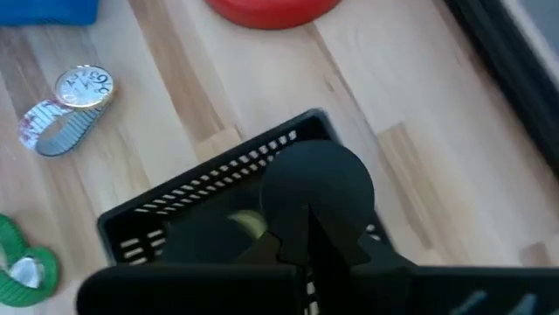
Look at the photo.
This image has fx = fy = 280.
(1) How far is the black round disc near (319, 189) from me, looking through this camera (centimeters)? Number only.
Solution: 9.5
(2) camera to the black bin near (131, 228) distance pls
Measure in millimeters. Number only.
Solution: 183
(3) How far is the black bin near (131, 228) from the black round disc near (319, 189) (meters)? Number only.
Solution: 0.144
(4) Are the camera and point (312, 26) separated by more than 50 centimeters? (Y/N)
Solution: N
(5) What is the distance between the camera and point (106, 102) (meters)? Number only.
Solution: 0.226
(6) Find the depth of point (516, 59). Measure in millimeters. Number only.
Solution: 191
